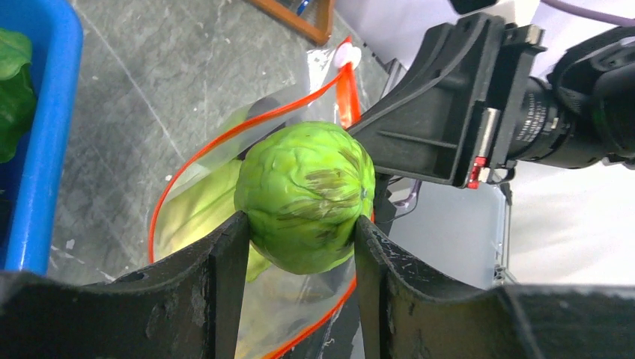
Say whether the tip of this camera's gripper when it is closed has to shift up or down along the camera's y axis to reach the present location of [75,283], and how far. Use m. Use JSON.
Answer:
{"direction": "down", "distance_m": 0.077}

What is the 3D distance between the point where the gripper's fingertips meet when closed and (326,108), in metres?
0.080

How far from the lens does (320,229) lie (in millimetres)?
127

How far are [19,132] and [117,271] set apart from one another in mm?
152

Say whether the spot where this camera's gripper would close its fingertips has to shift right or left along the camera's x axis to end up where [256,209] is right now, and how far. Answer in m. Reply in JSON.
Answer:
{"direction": "left", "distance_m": 0.018}

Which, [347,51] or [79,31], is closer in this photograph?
[347,51]

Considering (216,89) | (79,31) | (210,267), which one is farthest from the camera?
(216,89)

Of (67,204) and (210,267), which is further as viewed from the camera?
(67,204)

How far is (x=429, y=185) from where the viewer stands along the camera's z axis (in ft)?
2.306

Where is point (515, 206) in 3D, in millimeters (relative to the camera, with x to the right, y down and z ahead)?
(773, 98, 1247)

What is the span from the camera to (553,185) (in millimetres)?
1093

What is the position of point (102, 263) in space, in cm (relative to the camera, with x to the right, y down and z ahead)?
(-20.8, 8.0, 31.1)

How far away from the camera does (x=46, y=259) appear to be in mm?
195

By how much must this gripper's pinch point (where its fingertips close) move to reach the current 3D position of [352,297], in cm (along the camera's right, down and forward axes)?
(6.0, 15.8, 33.9)

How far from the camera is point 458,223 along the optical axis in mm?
745

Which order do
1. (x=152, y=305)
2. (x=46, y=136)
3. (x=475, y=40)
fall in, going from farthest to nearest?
(x=46, y=136) → (x=475, y=40) → (x=152, y=305)

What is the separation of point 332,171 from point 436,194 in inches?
25.16

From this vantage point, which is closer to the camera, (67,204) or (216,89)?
(67,204)

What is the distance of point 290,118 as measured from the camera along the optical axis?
18.8 cm

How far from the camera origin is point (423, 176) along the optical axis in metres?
0.197

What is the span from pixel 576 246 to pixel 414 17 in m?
1.265

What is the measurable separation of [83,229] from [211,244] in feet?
0.928

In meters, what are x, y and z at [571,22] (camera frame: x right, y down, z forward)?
(0.448, -0.281, 0.562)

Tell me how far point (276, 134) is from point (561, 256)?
172.0 centimetres

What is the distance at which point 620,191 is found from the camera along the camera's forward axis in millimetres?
1028

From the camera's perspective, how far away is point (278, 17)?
20.79 inches

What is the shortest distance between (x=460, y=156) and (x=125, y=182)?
32.5 cm
